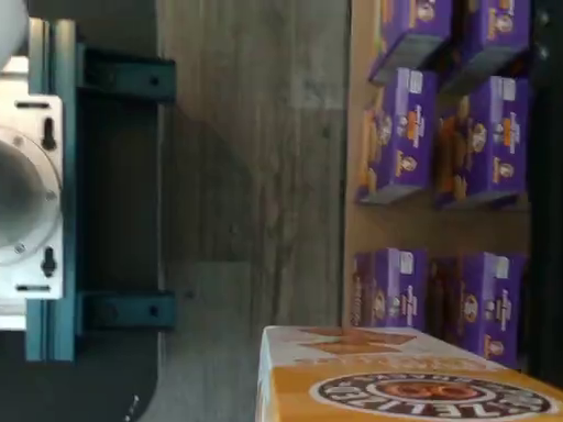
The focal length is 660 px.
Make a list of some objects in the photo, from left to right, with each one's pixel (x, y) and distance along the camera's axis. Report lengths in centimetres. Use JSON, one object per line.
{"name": "purple box", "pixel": [361, 308], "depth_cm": 92.3}
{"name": "purple box", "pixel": [398, 289], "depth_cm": 79.4}
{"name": "purple box", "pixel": [400, 139], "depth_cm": 79.7}
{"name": "purple box", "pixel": [408, 33], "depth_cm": 80.5}
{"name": "purple box", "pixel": [489, 288], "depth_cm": 80.4}
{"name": "purple box", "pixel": [490, 122], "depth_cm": 81.2}
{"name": "purple box", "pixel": [495, 32], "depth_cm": 81.4}

